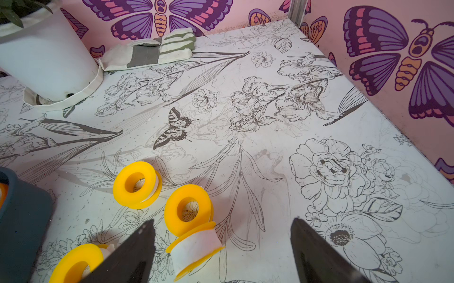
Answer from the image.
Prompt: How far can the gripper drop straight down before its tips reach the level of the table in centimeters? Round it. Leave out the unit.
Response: 12

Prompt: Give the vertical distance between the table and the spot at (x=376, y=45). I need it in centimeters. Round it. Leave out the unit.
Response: 4

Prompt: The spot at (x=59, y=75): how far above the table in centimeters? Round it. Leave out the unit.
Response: 5

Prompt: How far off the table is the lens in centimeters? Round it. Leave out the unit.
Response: 23

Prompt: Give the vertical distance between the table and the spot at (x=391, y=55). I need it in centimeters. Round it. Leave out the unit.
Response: 4

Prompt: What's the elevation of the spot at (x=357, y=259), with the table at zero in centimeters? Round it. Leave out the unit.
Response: 0

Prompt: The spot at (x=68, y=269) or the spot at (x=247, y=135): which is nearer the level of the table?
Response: spot at (x=247, y=135)

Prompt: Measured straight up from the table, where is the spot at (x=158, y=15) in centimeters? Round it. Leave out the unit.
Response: 5

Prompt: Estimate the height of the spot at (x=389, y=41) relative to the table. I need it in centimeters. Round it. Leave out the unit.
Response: 5

